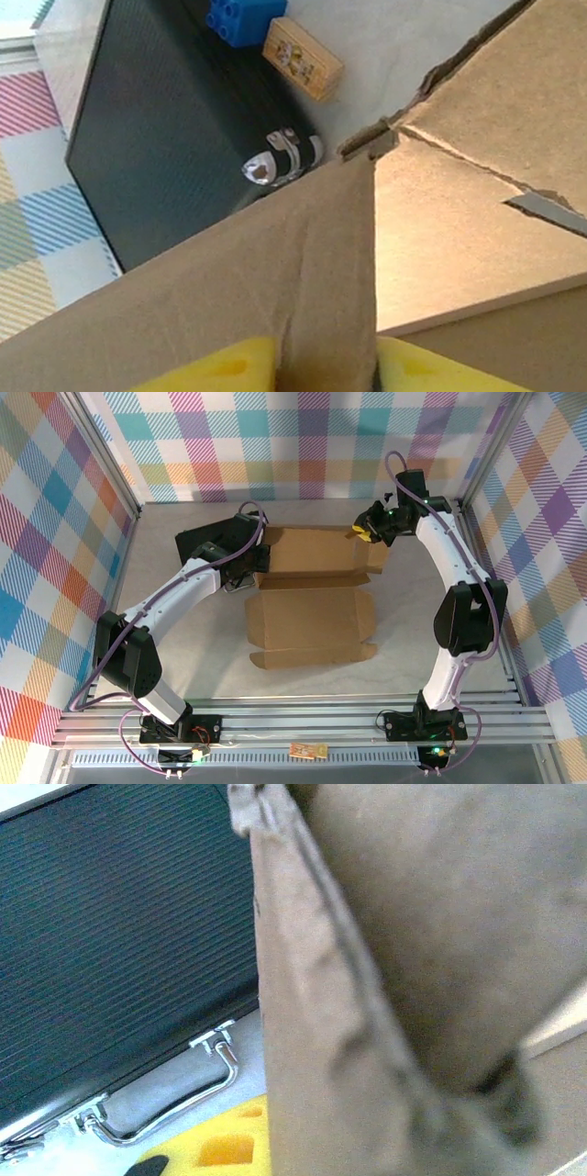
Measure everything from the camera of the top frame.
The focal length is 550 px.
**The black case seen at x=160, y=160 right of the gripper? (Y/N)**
N.

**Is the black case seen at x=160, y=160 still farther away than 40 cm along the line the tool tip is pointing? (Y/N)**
N.

